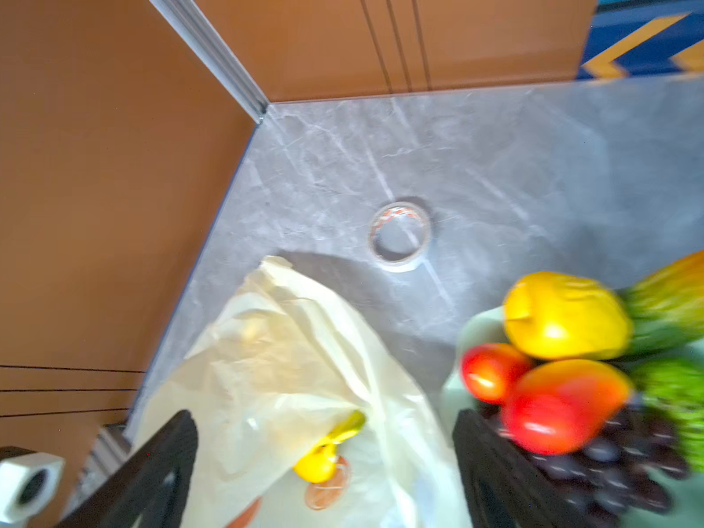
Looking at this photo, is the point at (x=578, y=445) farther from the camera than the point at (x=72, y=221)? no
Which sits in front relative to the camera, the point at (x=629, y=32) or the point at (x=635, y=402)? Going with the point at (x=635, y=402).
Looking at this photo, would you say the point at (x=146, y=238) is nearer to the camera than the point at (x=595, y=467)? no
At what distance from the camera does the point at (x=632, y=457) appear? It's 21.8 cm away.
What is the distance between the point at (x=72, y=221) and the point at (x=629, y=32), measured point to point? Straight line: 81.3 cm.
